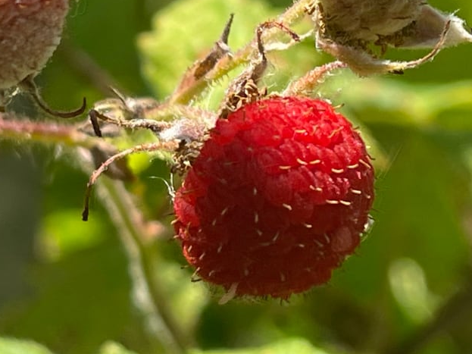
Q1. From the ripe red berry seen at x=275, y=197, how far is pixel x=208, y=224, in meters?
A1. 0.006

Q2. Check: the ripe red berry seen at x=275, y=197 nearer than 0.08 m to camera? Write 1 for yes and 0 for no.
A2. 0

Q3. How far back from the lens is pixel x=372, y=36, in meters?
A3. 0.112

Q4. Depth of pixel x=208, y=239 from the viewer, in meters?
A4. 0.108

Q5. Camera-to-pixel x=263, y=210 range, in meters?
A5. 0.106

Q6. depth of pixel x=208, y=224
Give it in meters.
A6. 0.107

Q7. how far is pixel x=263, y=210 from pixel x=208, y=239 in real life
Give it in meters.
A7. 0.005

